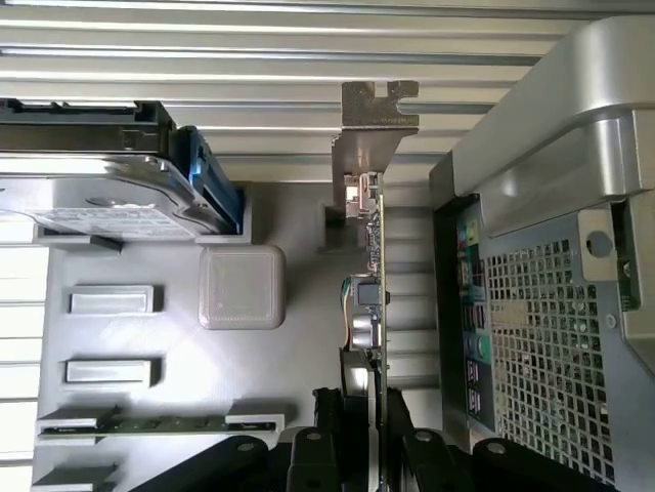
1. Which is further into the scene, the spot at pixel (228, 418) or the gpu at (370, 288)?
spot at pixel (228, 418)
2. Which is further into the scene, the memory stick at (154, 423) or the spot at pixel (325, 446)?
memory stick at (154, 423)
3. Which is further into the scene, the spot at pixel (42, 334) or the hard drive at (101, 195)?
spot at pixel (42, 334)
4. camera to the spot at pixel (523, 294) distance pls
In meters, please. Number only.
0.190
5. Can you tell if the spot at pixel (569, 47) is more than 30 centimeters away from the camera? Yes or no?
No
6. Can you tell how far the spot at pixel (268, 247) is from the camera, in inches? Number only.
5.4
